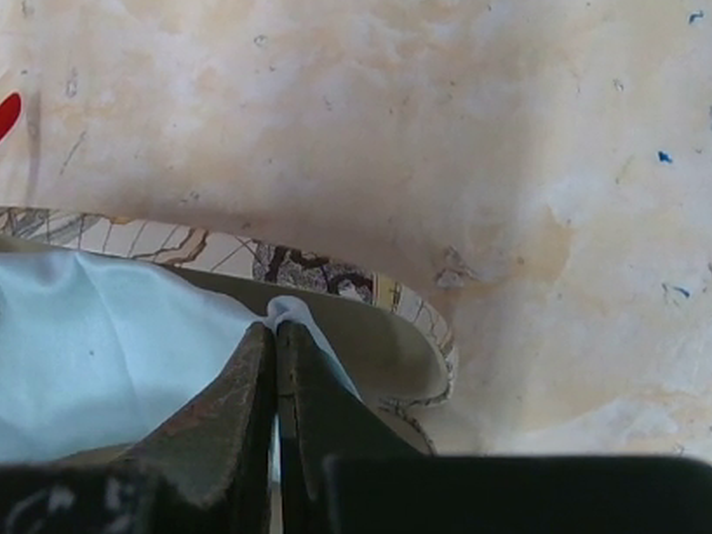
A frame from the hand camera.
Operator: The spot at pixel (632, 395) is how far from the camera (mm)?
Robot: roughly 185 mm
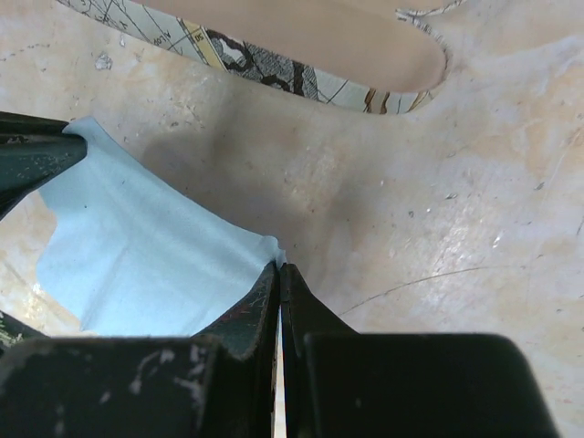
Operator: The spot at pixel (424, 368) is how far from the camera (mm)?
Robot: roughly 32 mm
